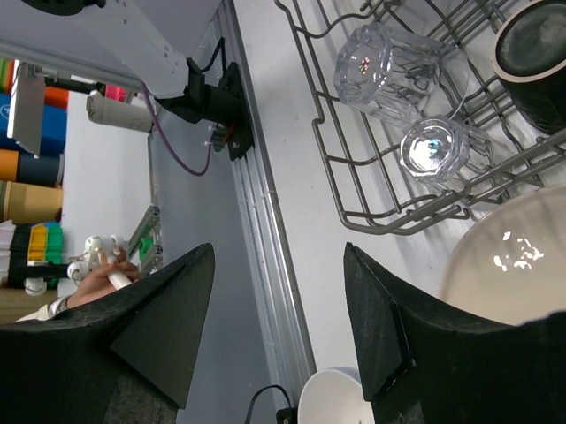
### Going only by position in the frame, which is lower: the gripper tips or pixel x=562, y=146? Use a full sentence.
The gripper tips are lower in the frame.

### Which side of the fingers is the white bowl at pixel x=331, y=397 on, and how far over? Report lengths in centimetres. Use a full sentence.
Lining my fingers up with the white bowl at pixel x=331, y=397 takes a sideways move of 4.8 cm right.

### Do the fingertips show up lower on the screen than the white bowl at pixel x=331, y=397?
No.

